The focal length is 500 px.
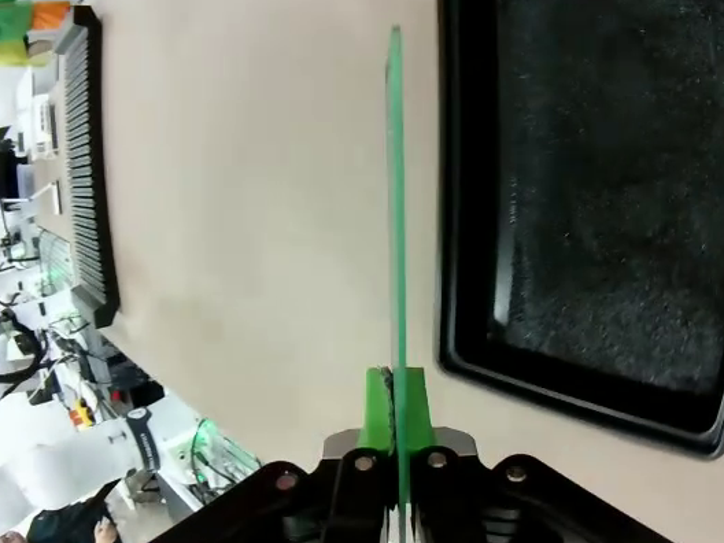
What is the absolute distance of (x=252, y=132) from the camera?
35.7cm

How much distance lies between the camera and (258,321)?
1.322ft

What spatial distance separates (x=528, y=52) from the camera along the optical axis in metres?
0.186

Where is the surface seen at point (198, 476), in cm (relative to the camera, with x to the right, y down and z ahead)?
(-32.1, 39.9, 87.2)

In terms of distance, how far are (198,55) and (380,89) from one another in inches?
9.10

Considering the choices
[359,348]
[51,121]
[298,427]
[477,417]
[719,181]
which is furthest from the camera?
[51,121]

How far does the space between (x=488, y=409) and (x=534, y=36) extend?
186 mm

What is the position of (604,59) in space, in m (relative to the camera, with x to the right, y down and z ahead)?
(0.093, -0.082, 0.163)

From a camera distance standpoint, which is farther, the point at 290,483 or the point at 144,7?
the point at 144,7

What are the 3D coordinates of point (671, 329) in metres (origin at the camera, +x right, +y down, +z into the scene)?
(0.119, 0.023, 0.164)

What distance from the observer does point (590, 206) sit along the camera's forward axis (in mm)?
181

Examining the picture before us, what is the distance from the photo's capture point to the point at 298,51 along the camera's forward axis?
0.303m

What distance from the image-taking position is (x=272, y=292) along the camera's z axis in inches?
14.90

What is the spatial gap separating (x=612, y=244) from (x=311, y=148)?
7.86 inches

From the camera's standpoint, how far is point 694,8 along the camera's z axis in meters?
0.131

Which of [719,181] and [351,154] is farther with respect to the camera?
[351,154]

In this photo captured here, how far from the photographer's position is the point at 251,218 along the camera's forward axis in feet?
1.248

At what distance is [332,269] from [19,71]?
5.280 metres

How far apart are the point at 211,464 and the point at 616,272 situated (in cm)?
89.8

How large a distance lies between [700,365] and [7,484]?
3.241 ft

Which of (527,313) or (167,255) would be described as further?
(167,255)

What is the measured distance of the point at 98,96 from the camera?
0.616m

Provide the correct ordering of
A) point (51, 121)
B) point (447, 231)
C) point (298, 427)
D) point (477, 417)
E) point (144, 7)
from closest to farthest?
1. point (447, 231)
2. point (477, 417)
3. point (298, 427)
4. point (144, 7)
5. point (51, 121)
